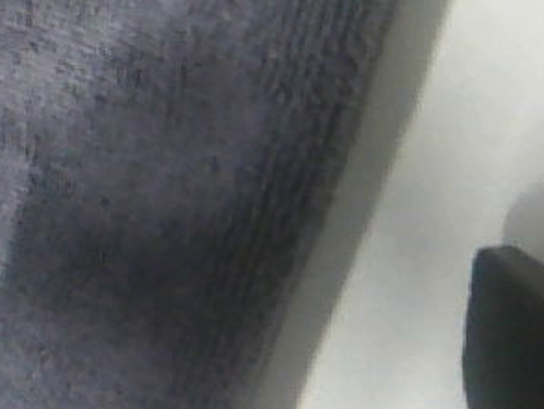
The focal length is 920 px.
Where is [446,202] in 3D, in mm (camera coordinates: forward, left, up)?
(154, -28, 1)

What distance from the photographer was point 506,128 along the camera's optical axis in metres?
0.149

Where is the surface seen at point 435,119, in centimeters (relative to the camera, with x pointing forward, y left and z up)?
(15.1, -2.6, 1.4)

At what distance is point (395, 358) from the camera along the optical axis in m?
0.165

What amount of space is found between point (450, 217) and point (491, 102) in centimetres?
2.0

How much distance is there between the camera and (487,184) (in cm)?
15.1

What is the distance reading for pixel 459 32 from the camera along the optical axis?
0.146m

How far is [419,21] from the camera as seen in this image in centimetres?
14.7

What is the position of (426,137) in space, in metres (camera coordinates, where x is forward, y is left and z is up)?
(0.152, -0.025, 0.011)

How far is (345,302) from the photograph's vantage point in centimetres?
16.4

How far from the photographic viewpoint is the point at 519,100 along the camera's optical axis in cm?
14.8

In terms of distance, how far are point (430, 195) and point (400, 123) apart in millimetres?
13

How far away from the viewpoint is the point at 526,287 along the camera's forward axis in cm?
10.9

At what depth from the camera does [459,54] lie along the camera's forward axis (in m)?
0.147

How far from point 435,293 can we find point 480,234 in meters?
0.013
